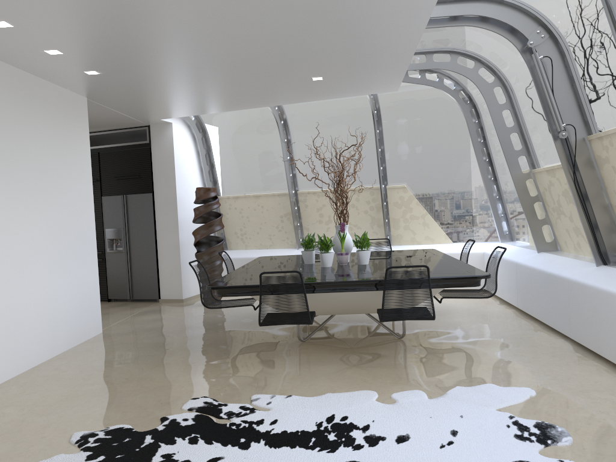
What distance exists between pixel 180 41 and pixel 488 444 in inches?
154

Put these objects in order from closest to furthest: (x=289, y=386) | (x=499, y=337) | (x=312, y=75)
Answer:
(x=289, y=386), (x=499, y=337), (x=312, y=75)

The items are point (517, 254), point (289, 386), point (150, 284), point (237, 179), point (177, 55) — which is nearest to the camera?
point (289, 386)

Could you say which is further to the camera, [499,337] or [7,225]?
[499,337]

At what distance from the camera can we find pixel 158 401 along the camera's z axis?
403 centimetres

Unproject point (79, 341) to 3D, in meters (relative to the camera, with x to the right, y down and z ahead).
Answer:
(-2.61, 1.26, 6.07)

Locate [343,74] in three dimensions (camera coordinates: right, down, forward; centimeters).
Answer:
(41, -177, 604)

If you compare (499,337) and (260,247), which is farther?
(260,247)

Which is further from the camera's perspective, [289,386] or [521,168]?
[521,168]

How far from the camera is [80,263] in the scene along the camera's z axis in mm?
6184

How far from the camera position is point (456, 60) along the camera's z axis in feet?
21.3

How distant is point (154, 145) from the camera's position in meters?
8.66

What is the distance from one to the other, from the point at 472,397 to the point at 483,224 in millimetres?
5214

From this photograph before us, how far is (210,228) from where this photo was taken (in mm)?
8086

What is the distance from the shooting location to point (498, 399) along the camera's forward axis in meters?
3.68

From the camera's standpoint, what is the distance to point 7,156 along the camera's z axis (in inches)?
195

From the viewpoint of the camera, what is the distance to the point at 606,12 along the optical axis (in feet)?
11.6

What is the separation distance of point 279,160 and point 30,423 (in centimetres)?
619

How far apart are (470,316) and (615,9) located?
3.94 meters

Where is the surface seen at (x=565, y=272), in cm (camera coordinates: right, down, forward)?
(251, 41, 519)

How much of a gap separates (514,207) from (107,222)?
6.53 metres

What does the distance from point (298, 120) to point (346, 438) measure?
6402 millimetres

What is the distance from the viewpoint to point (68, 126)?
6064 millimetres
